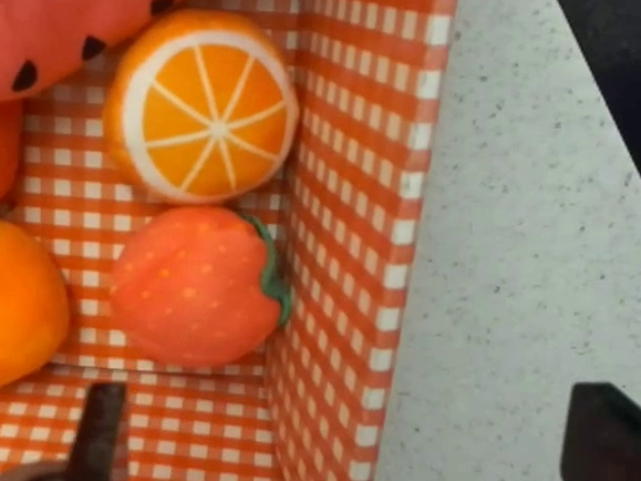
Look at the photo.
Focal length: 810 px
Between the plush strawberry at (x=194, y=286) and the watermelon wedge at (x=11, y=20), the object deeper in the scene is the plush strawberry.
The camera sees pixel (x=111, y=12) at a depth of 21 cm.
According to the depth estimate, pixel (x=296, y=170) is 25 cm from the camera.
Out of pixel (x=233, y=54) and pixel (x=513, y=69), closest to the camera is pixel (x=233, y=54).
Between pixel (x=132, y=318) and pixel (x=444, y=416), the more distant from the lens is pixel (x=444, y=416).
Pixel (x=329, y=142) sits 22 cm from the camera.
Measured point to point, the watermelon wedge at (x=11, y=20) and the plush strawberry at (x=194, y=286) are 9 cm apart.
